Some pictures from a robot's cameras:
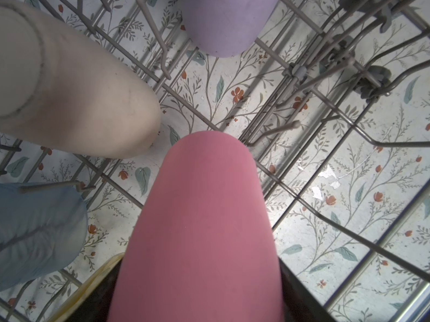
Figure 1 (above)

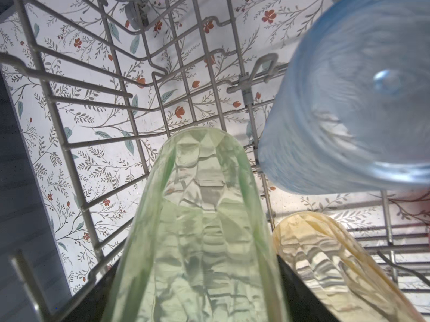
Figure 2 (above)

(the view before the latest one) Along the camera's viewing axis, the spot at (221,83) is 22 centimeters out.
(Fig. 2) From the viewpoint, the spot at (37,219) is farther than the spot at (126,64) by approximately 13 centimeters.
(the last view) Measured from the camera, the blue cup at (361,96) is 6 centimeters away.
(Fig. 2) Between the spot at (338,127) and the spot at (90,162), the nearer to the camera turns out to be the spot at (338,127).
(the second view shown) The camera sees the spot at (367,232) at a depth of 24 centimeters.
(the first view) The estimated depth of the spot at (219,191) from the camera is 8 centimeters.
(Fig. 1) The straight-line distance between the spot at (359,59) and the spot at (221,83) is 16 centimeters.
